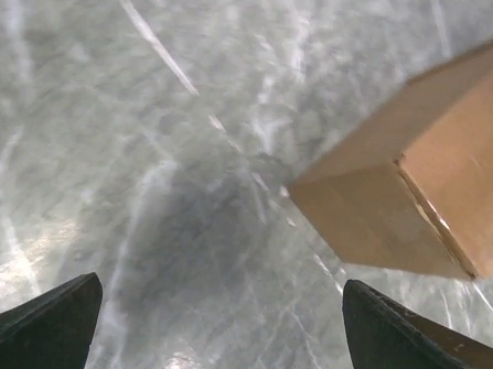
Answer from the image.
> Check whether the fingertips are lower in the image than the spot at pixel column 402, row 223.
Yes
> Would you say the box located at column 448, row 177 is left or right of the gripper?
Right
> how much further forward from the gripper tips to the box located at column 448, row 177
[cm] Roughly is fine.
Approximately 4 cm
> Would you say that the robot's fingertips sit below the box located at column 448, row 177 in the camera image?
Yes
